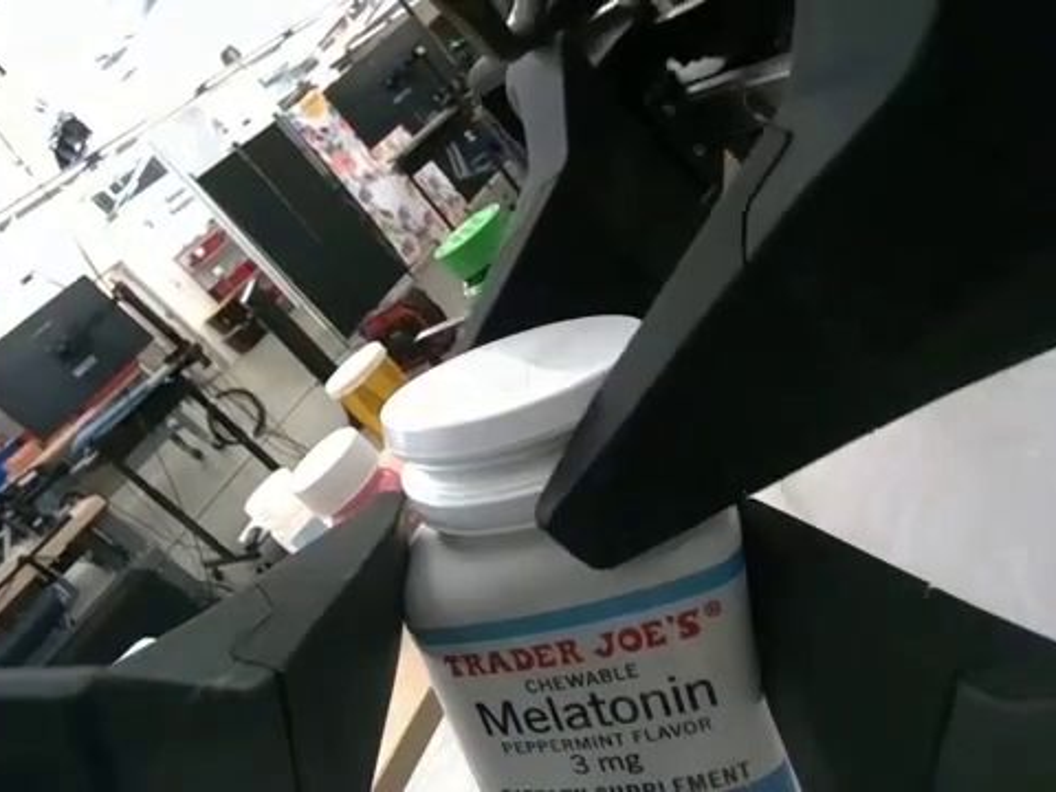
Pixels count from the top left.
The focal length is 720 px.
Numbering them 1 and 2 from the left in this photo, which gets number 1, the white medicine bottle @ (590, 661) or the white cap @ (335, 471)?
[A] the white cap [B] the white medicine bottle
[A] the white cap
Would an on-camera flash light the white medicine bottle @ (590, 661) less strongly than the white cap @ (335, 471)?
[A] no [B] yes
[A] no
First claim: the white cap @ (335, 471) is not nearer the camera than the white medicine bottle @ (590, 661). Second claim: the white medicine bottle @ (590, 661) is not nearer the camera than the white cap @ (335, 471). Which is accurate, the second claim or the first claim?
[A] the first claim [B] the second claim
[A] the first claim
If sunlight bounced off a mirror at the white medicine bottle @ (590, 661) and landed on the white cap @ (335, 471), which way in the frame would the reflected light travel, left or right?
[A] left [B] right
[A] left
